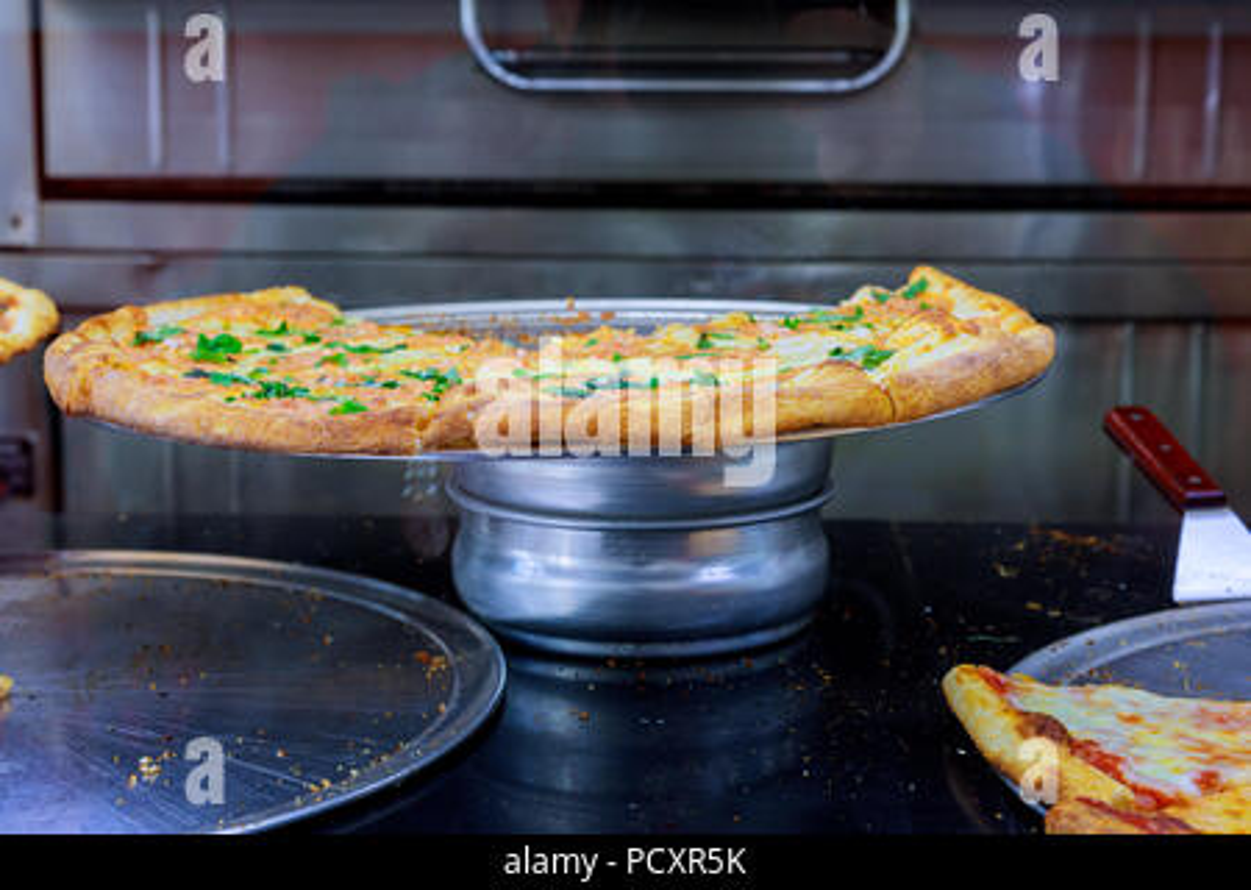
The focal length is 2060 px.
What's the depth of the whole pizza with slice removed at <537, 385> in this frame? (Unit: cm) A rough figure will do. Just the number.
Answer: 88
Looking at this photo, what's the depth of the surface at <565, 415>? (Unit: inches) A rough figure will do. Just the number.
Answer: 32
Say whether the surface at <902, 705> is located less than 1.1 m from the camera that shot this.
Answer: yep
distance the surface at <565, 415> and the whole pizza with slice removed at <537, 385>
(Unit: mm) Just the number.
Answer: 80
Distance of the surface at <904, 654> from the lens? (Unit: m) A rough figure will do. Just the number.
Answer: 0.85
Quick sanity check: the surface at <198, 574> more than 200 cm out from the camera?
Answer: nope
